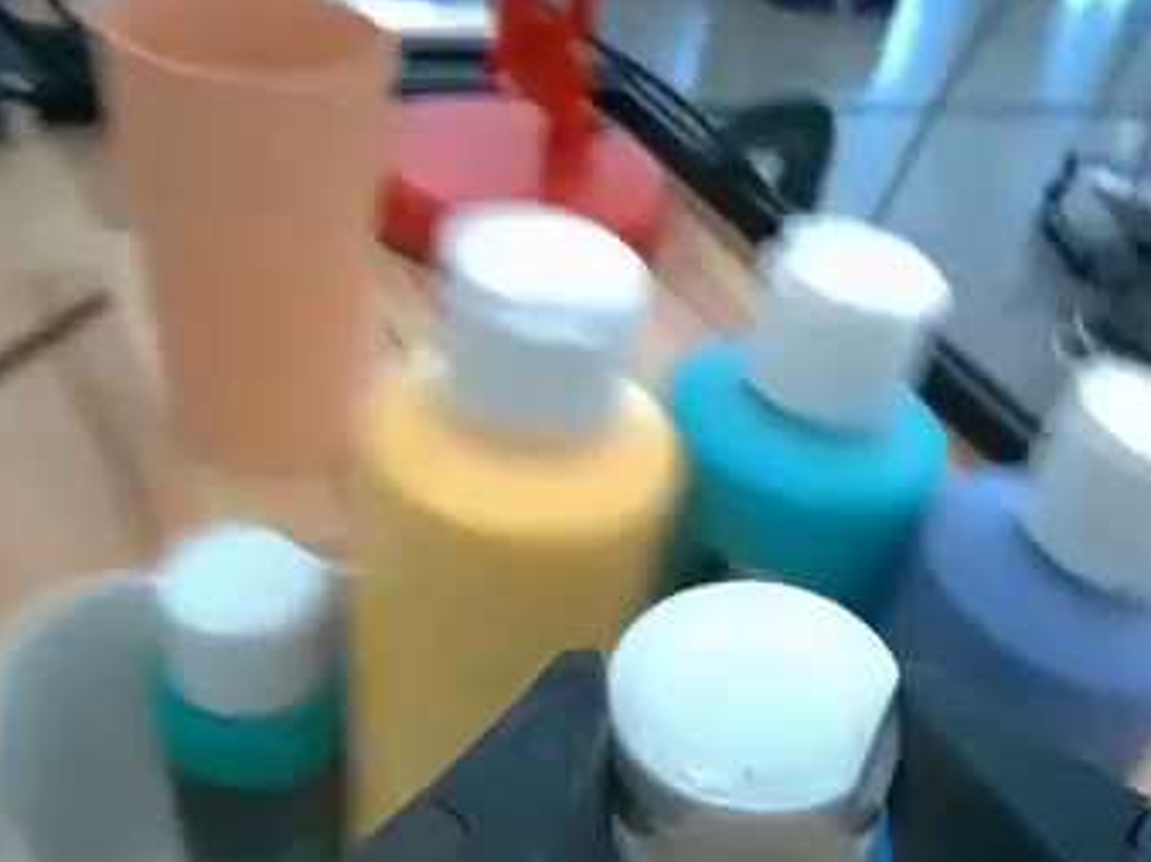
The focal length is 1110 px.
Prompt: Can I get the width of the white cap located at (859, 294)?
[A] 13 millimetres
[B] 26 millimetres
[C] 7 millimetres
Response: [B]

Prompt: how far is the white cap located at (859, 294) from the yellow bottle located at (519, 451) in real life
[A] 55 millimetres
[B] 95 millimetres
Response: [A]

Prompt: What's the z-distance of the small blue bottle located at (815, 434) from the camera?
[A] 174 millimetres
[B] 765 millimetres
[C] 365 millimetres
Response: [A]

